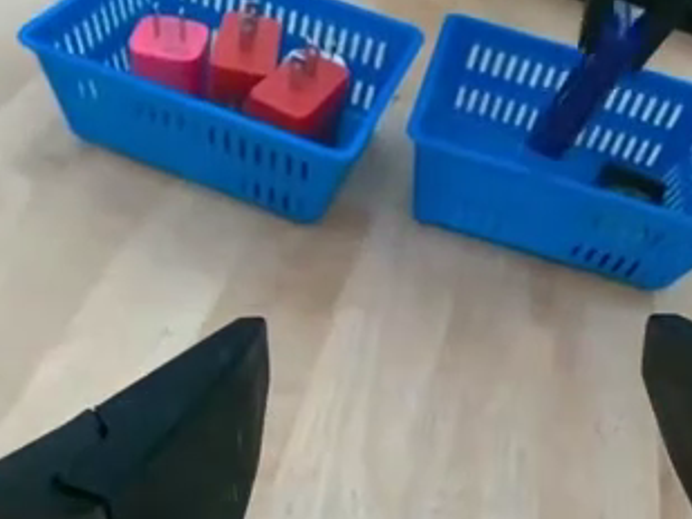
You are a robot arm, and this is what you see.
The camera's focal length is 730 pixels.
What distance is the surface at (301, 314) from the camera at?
303 millimeters
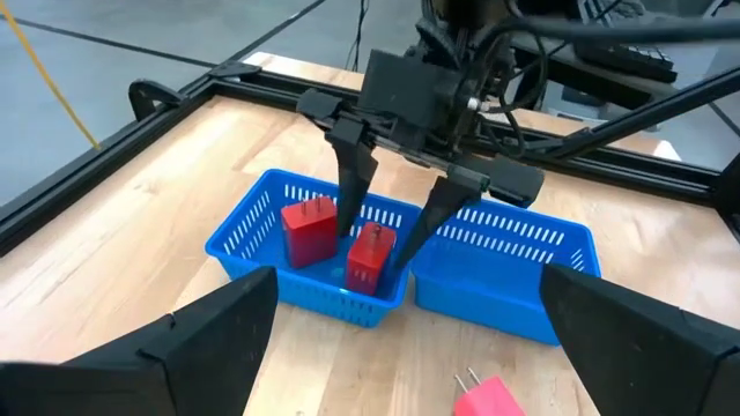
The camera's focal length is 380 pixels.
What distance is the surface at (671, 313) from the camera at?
72 millimeters
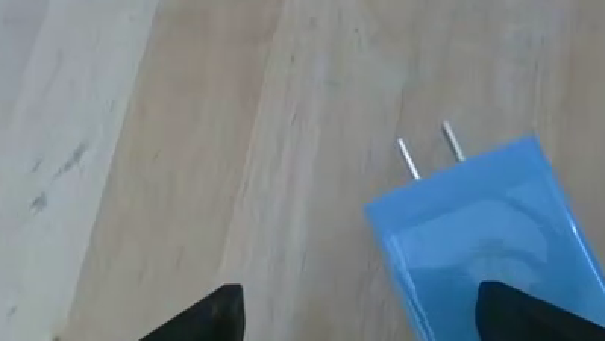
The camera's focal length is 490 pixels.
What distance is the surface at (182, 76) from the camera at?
153 millimeters
